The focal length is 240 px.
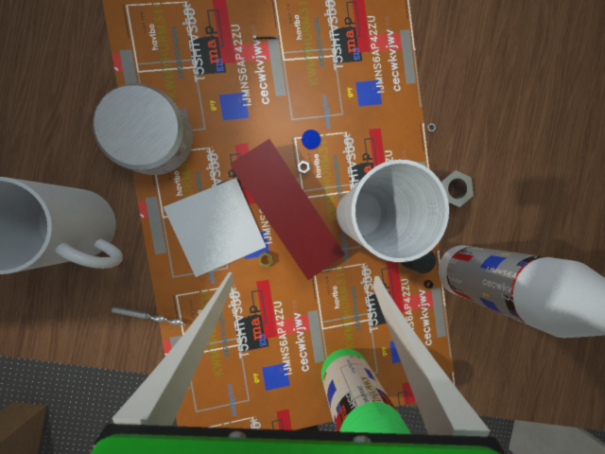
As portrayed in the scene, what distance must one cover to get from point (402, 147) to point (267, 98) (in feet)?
0.569

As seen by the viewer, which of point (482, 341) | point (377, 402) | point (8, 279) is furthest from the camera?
point (482, 341)

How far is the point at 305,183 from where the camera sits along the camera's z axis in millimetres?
285

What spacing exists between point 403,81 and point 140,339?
43.8cm

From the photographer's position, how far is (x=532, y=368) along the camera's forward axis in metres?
0.325

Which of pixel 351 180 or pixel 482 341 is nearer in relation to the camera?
pixel 351 180

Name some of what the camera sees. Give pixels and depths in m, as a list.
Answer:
- cap (422, 263): 0.273 m
- bottle (358, 396): 0.218 m
- nut (265, 264): 0.276 m
- block (287, 209): 0.251 m
- cup (396, 211): 0.261 m
- coin (311, 139): 0.282 m

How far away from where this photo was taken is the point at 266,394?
288mm

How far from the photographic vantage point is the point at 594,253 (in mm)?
329

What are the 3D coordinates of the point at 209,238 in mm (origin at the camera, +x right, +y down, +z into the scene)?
(-107, 14, 273)

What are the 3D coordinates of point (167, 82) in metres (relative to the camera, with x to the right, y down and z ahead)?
(-0.151, -0.162, 0.266)

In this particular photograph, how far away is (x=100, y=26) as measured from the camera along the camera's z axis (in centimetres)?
25.8

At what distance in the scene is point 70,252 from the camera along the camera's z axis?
0.658 ft

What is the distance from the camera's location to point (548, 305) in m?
0.185

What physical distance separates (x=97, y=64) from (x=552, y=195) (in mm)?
580

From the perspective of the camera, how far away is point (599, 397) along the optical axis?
0.337 metres

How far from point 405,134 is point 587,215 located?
28.4 cm

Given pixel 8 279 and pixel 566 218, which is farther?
pixel 566 218
